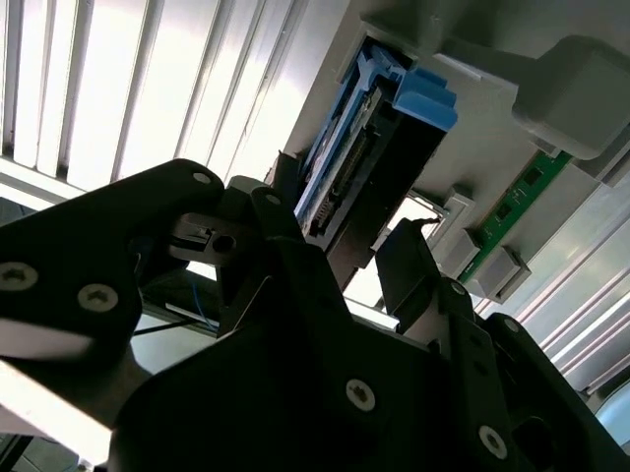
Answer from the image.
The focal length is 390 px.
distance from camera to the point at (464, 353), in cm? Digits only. 8.5
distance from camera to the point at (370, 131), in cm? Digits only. 11.3
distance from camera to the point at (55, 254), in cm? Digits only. 6.7
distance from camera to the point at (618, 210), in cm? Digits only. 28.5
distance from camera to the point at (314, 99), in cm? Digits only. 25.3
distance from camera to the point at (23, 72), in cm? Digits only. 25.7
